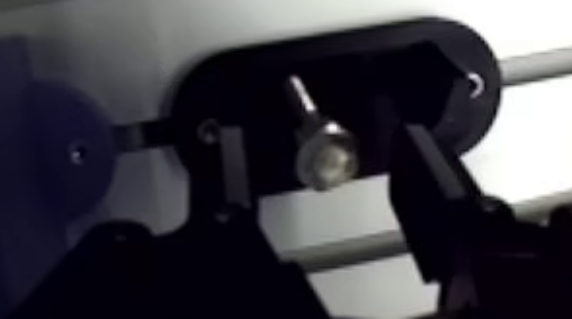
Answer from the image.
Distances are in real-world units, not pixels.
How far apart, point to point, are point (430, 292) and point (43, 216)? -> 13 centimetres.
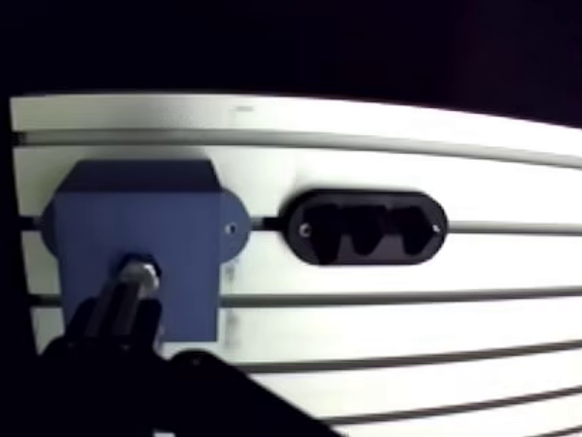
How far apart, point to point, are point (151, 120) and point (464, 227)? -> 21 centimetres.
